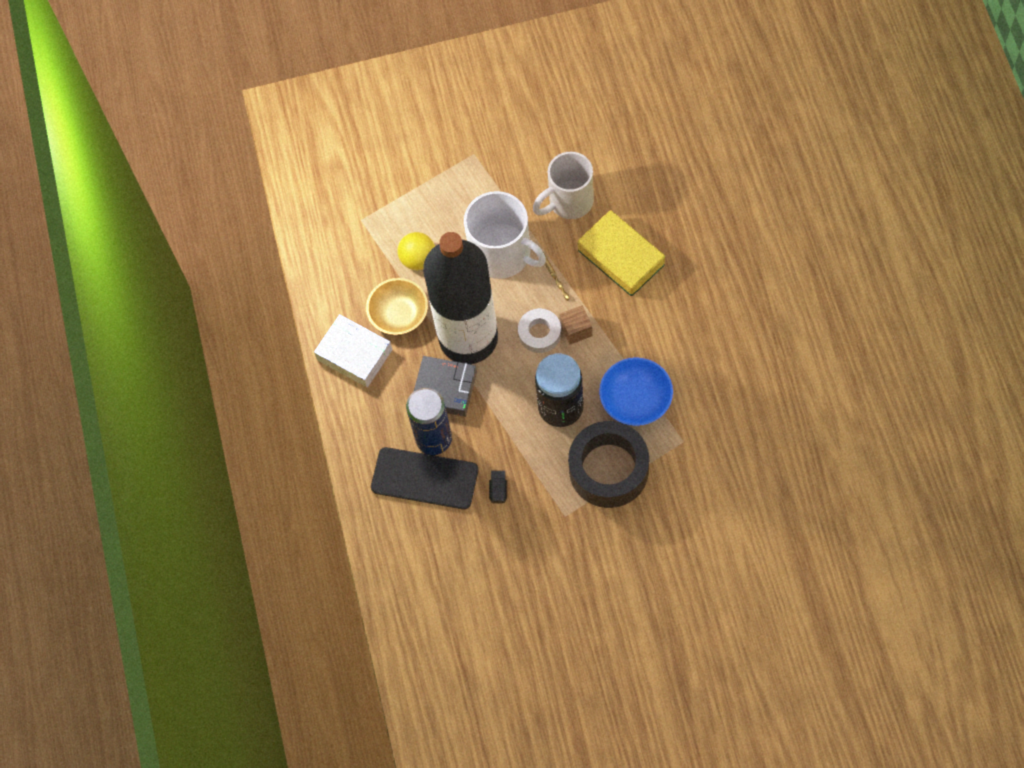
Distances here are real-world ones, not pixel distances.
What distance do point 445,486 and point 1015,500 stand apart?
797 millimetres

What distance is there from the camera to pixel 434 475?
2.673 meters

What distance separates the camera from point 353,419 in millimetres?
2721

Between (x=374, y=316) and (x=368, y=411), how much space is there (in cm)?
14.5

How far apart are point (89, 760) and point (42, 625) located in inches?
10.14

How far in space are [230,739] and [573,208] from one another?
91.3 centimetres

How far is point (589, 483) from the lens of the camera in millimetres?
2614

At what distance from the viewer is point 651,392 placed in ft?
8.883

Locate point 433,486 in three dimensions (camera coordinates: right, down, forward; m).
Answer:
(-0.111, 0.145, 2.667)

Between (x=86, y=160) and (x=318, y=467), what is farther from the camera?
(x=318, y=467)

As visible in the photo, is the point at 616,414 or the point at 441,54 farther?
the point at 441,54

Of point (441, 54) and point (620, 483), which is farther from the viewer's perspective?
point (441, 54)

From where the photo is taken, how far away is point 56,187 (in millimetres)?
2323

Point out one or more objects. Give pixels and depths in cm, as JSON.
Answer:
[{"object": "mug", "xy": [568, 187], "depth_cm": 284.1}]

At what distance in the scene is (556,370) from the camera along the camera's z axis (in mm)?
2593

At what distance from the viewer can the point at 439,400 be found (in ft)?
8.465

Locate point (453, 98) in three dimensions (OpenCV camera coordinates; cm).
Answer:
(-9.1, -44.2, 291.5)

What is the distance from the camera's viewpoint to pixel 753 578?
2599 mm
